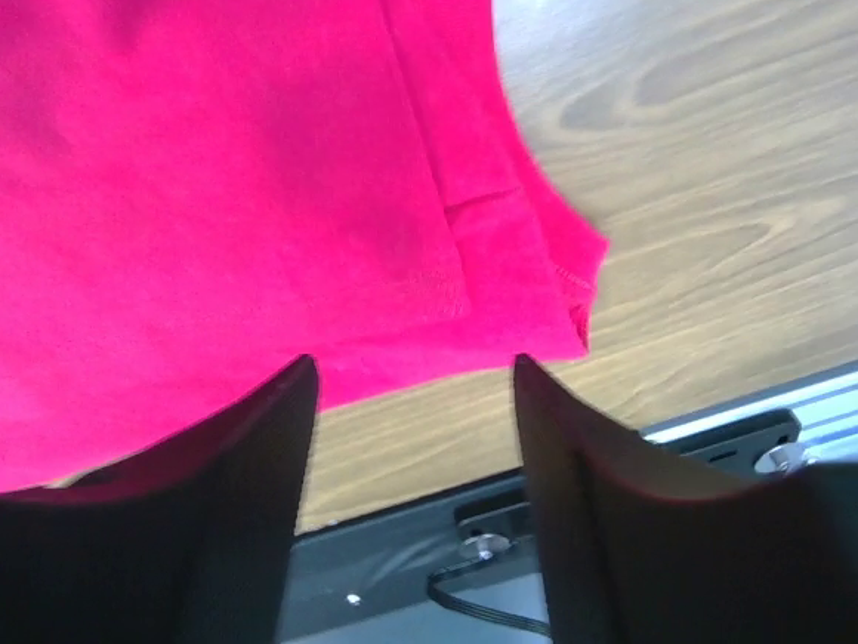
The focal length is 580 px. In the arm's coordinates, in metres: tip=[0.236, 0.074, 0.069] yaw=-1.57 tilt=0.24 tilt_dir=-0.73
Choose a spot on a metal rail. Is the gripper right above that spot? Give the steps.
Metal rail: at (849, 409)
Spot straight below the gripper: (390, 250)
Offset right in the picture ~ 0.257 m
Offset up in the picture ~ -0.155 m
Picture right, in the arm's axes = (cos(yaw), sin(yaw)) = (cos(-1.57), sin(-1.57)) = (0.001, -1.000)
Picture up, in the arm's axes = (-sin(yaw), cos(yaw)) = (1.000, 0.001)
Move = offset right * picture right + offset up * picture up = 0.257 * (0.001, -1.000) + (-0.155) * (1.000, 0.001) = (-0.155, -0.257) m
Goal = tip + move = (0.236, 0.074) + (-0.155, -0.257) = (0.081, -0.183) m
Distance to move = sqrt((-0.155)**2 + (-0.257)**2) = 0.300 m
Lined up (within 0.02 m)? 0.300 >= 0.02, so no
